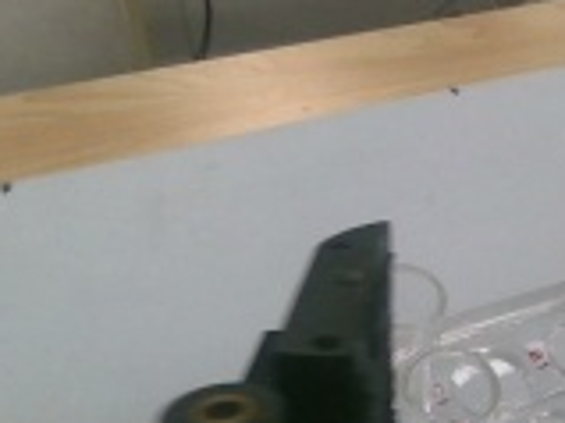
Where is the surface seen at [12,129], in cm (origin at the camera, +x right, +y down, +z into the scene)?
(-12.3, -3.7, 39.3)

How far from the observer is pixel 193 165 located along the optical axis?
33.1 cm

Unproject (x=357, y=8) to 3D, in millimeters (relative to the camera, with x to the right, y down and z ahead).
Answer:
(190, -493, 1924)

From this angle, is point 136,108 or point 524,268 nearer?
point 524,268

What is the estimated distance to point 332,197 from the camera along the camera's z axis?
310mm

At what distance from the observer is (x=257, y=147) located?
1.113 ft

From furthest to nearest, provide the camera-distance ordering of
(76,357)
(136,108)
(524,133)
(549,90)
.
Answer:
(136,108) → (549,90) → (524,133) → (76,357)

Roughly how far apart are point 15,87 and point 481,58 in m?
1.447

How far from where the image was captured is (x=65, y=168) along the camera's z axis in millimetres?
369

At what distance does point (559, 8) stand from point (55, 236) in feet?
1.098

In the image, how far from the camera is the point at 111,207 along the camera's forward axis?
31.3 centimetres

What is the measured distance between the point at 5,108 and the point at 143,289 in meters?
0.172

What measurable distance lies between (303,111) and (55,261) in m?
0.153

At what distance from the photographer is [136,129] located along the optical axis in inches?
15.32

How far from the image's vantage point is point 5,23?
1937 mm

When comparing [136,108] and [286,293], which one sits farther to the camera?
[136,108]

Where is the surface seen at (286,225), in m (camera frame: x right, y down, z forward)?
(0.003, 0.006, 0.299)

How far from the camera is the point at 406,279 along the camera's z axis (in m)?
0.273

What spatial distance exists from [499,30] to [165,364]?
0.996ft

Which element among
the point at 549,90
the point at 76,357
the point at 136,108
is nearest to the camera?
the point at 76,357

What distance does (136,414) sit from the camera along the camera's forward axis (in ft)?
0.781

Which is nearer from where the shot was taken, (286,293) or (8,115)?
(286,293)
